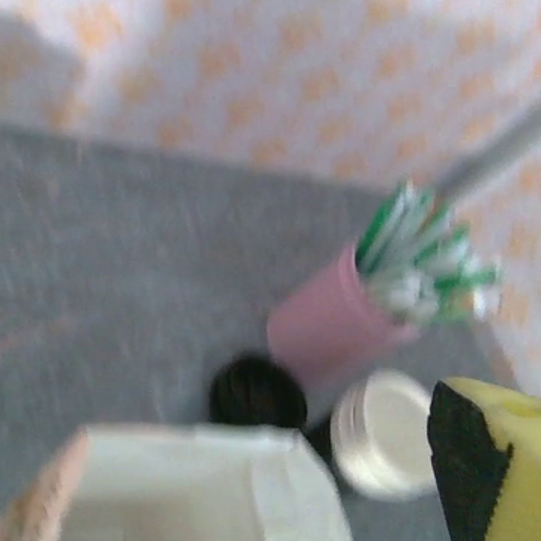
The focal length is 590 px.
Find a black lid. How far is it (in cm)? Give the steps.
Pixel: (253, 392)
Opposite edges: (211, 388), (303, 392)
Size in pixels = √((303 - 211)² + (392 - 388)²) = 92 px
Physical size ≈ 9.3 cm
Distance from the camera = focal length · physical size / size in pixels = 590 · 9.3 / 92 = 59.6 cm
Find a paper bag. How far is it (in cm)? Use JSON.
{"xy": [272, 505], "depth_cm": 31.3}
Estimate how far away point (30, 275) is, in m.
0.583
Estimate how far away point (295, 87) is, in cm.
72.1
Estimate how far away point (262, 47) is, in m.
0.660
